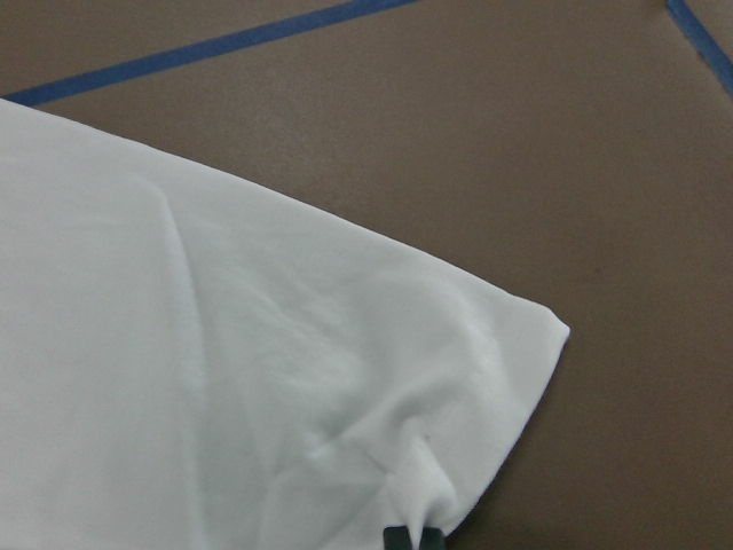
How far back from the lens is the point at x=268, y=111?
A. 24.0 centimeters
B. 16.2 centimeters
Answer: A
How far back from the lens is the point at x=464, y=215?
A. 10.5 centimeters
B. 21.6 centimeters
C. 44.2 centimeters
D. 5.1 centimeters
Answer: B
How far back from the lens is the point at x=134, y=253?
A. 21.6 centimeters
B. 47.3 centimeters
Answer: A
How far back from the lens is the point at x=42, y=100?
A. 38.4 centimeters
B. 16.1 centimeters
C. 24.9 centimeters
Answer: C
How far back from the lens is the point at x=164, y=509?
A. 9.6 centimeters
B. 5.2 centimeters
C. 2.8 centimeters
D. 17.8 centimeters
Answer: D
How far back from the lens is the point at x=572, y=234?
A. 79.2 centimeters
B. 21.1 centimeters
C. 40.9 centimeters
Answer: B
